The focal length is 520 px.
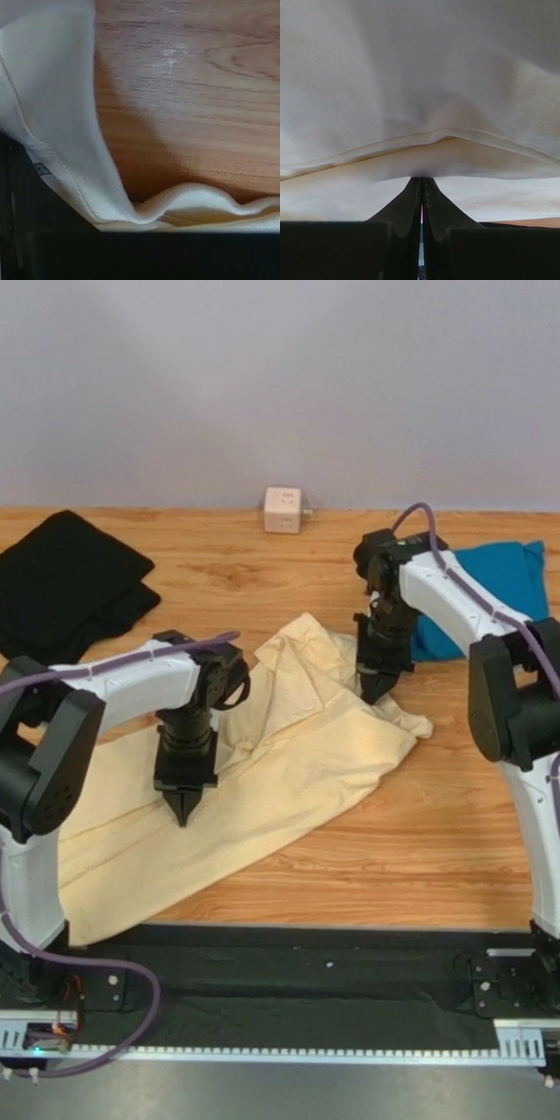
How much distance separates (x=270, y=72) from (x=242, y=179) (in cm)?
5.0

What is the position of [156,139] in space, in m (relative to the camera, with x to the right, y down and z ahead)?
(0.004, 0.000, 0.142)

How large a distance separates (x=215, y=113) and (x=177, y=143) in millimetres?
17

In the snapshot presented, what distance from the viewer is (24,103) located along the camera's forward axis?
4.57 inches

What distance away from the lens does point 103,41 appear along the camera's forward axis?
0.353 ft

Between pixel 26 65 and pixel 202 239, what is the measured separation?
0.08 meters

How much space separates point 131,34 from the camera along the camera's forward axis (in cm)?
10.6

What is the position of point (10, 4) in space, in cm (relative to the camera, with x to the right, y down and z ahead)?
(-2.1, -2.3, 8.3)

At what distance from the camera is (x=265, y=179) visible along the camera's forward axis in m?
0.16

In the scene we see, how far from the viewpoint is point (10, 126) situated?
12.0 cm

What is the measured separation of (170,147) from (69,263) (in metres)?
0.11

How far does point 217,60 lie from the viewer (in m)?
0.11

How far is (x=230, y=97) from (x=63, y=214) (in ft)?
0.17

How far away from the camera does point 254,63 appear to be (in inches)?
4.50

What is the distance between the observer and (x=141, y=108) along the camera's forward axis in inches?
5.08

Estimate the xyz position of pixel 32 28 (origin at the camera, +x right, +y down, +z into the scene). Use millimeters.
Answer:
(-21, -22, 101)

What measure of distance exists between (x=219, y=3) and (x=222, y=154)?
56 mm

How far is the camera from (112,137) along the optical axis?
14.2 centimetres
